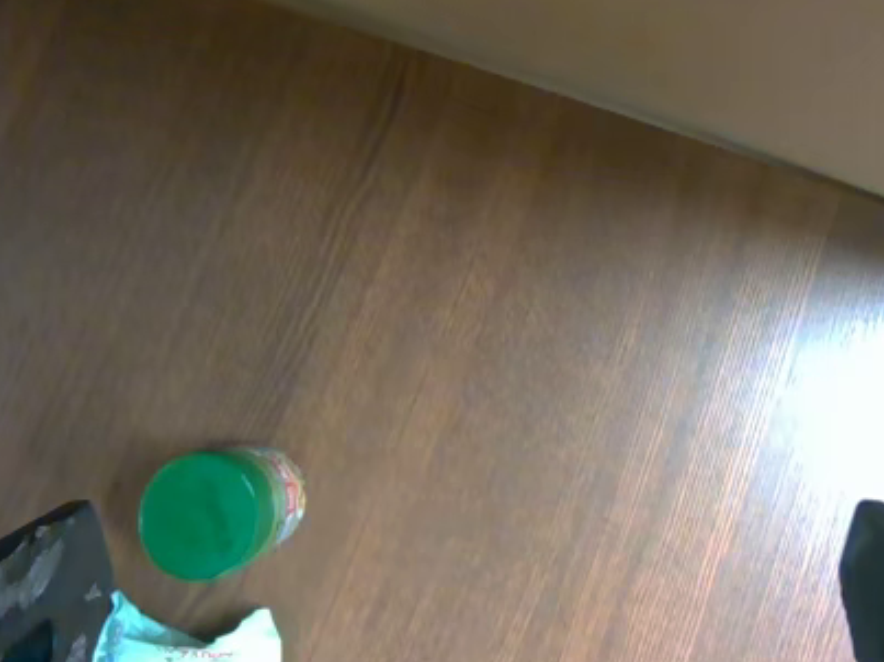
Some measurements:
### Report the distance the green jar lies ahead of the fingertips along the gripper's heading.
Roughly 219 millimetres.

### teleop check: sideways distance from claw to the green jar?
135 millimetres to the left.

